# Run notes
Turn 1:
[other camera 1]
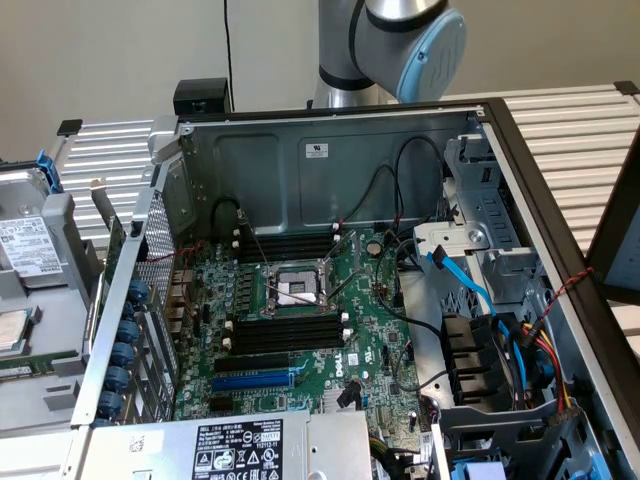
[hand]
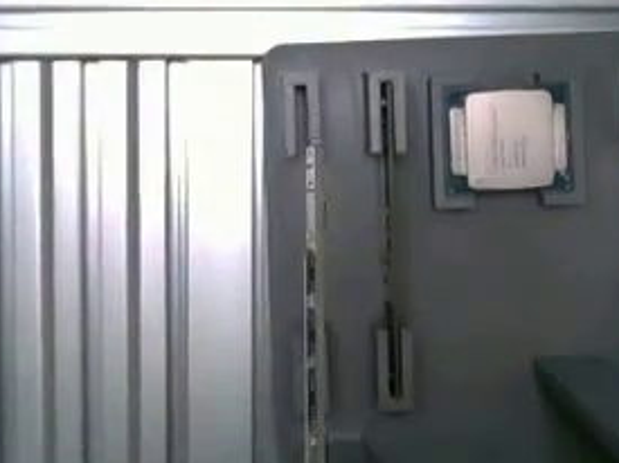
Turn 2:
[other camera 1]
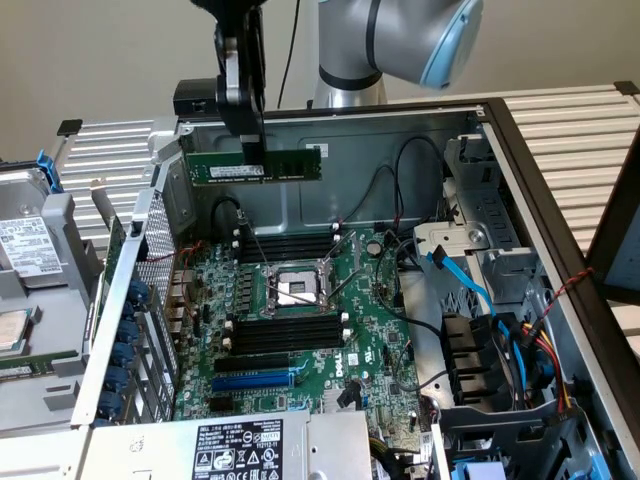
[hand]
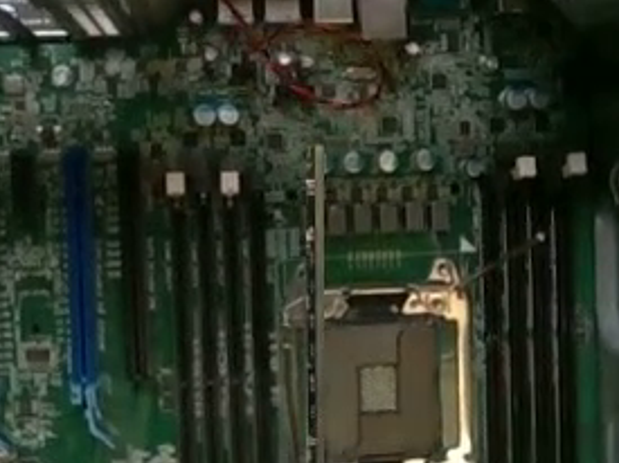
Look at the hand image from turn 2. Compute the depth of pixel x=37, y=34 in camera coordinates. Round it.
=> 33 cm
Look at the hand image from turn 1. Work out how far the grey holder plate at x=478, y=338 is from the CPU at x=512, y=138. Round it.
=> 9 cm
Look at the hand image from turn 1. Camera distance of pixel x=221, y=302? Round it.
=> 41 cm
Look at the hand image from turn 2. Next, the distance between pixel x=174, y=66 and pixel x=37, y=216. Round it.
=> 8 cm
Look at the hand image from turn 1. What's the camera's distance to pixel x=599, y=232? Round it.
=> 40 cm
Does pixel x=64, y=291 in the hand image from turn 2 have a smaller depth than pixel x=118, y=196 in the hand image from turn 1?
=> yes
